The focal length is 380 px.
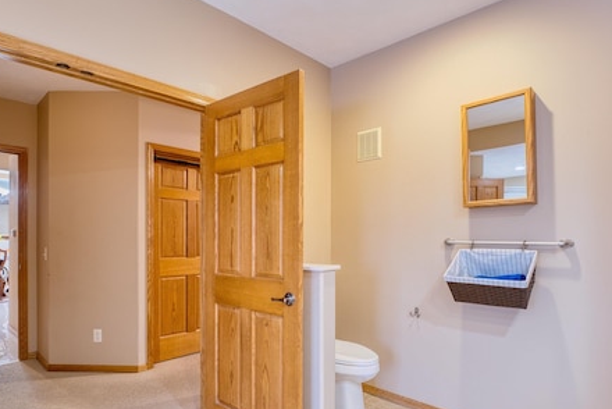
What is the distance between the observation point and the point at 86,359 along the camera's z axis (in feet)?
10.8

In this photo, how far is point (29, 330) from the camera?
3.59 m

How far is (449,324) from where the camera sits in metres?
2.48

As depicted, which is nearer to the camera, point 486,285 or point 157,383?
point 486,285

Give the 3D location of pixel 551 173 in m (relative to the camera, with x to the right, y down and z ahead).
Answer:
(1.35, -0.16, 2.18)

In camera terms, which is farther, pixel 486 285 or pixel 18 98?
pixel 18 98

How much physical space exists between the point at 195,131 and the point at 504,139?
2799 millimetres

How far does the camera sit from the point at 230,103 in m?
2.18

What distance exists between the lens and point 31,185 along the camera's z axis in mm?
3706

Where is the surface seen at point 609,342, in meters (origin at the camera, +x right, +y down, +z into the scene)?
(1.54, 0.71, 1.95)

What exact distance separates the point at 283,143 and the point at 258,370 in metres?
1.17

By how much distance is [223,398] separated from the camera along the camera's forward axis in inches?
83.3

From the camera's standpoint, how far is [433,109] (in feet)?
8.66

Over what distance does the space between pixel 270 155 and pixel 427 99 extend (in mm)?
1319

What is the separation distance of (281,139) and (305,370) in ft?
3.92

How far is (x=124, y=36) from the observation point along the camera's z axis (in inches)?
77.7

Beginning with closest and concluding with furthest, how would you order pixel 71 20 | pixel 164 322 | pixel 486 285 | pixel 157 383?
pixel 71 20
pixel 486 285
pixel 157 383
pixel 164 322

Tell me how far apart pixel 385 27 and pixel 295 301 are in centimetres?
195

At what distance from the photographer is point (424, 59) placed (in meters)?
2.71

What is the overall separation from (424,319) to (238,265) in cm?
137

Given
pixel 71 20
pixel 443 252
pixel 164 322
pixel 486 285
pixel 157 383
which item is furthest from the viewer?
pixel 164 322

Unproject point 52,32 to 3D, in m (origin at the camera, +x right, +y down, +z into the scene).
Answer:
(-1.13, -0.76, 1.72)
